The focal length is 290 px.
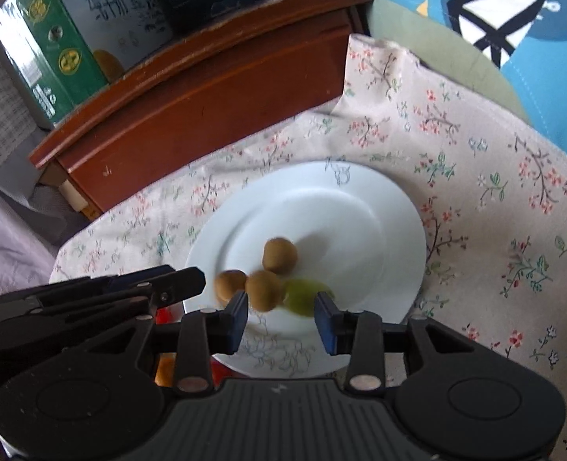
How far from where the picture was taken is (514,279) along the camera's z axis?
0.16 meters

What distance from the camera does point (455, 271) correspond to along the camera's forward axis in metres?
0.18

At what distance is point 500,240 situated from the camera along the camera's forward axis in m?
0.18

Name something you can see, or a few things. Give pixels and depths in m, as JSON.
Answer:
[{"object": "plate", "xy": [381, 216], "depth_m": 0.230}, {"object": "clustered fruits", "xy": [279, 256], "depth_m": 0.222}]

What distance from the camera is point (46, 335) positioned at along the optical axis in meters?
0.07

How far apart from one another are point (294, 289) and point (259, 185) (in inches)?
5.24

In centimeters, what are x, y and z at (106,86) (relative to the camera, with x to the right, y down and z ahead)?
(-20.3, -16.7, 26.4)

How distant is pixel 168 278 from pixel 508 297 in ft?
0.73

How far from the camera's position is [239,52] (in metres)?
0.28

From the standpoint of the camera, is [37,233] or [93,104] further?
[37,233]

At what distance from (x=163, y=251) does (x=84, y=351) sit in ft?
0.87

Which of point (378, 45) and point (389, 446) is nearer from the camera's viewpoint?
point (389, 446)

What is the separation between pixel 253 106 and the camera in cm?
34.2

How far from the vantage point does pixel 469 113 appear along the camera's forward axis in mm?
179

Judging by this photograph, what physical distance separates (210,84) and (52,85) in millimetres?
206

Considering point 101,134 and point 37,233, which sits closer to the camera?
point 101,134

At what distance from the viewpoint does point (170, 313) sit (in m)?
0.25

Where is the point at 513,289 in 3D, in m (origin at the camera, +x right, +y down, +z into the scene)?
(0.163, 0.041, 0.157)
